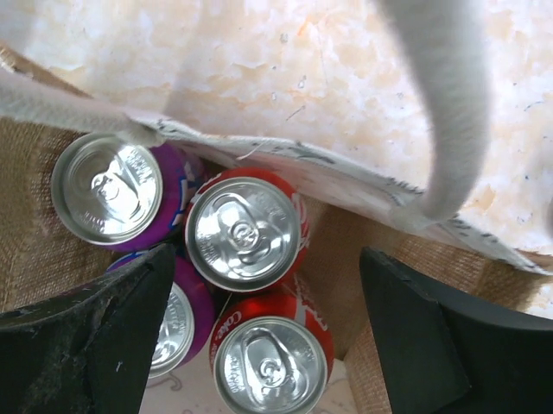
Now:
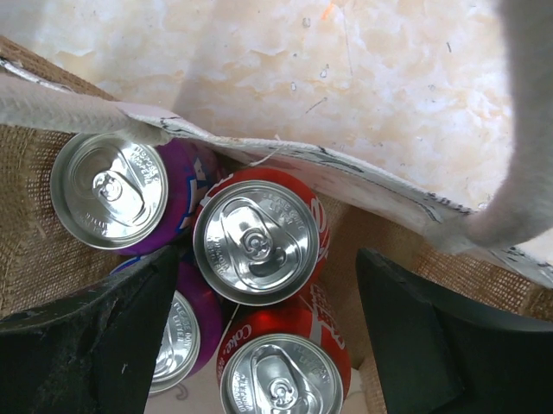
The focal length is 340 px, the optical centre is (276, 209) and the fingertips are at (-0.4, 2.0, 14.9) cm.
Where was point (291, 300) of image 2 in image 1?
[277, 286]
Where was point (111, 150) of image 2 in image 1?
[108, 153]
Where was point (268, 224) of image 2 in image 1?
[254, 217]
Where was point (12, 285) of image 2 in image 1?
[16, 280]
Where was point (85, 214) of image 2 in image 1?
[84, 213]
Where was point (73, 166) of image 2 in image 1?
[73, 168]
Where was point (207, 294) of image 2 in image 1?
[200, 286]
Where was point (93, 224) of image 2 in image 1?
[92, 222]
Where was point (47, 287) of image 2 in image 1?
[46, 285]
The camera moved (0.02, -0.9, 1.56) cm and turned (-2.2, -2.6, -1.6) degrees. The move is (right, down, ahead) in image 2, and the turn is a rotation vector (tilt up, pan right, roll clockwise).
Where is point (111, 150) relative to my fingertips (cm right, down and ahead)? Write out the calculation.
Match in image 1: (108, 153)
Lens distortion: small
With the camera's turn undone = (108, 153) rotated by (2.2, 2.6, 1.6) degrees = (127, 136)
Shift in x = 127 - 111 = 16 px
Pixels from centre = 127 - 276 = -149 px
Depth = (focal length * move right - pixels from centre * move ahead) / shift = (340 * 0.02 - (-149) * 1.56) / 16 = (6.8 - (-232.44)) / 16 = 239.24 / 16 = 15.0 cm
Right of the camera = (x - centre x) * depth / focal length = (111 - 276) * 15.0 / 340 = -7.3 cm
Down from the camera = (y - centre y) * depth / focal length = (150 - 209) * 15.0 / 340 = -2.6 cm
From the fingertips = (right, down, depth) - fingertips = (-7.3, -2.6, 15.0) - (-0.4, 2.0, 14.9) = (-6.9, -4.6, 0.1) cm
If I closed now, would that point be between the fingertips? no
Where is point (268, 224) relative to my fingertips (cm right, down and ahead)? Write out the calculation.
Match in image 1: (254, 217)
Lens distortion: small
With the camera's turn undone = (254, 217) rotated by (2.2, 2.6, 1.6) degrees = (269, 204)
Shift in y = 204 - 224 = -20 px
Pixels from centre = 204 - 209 = -5 px
Depth = (focal length * move down - pixels from centre * move ahead) / shift = (340 * (-0.9) - (-5) * 1.56) / (-20) = (-306 - (-7.8)) / (-20) = -298.2 / (-20) = 14.9 cm
Right of the camera = (x - centre x) * depth / focal length = (268 - 276) * 14.9 / 340 = -0.4 cm
Down from the camera = (y - centre y) * depth / focal length = (224 - 209) * 14.9 / 340 = 0.7 cm
From the fingertips = (right, down, depth) - fingertips = (-0.4, 0.7, 14.9) - (-0.4, 2.0, 14.9) = (0.0, -1.3, 0.0) cm
If I closed now, would that point be between the fingertips? maybe
